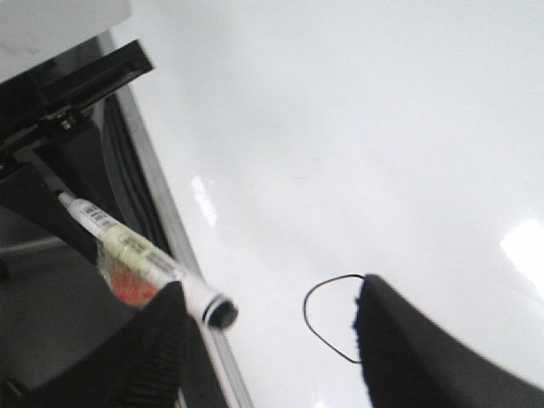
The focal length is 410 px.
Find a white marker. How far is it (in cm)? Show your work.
Location: (210, 308)
Opposite edges: (60, 194), (231, 323)
Apparent size = √((231 - 60)² + (323 - 194)²) = 214 px
Physical size ≈ 10.9 cm
Depth = focal length × physical size / apparent size = 410 × 10.9 / 214 = 20.9 cm
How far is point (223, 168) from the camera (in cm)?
43.6
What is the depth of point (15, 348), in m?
1.076
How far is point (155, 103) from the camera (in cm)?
49.0
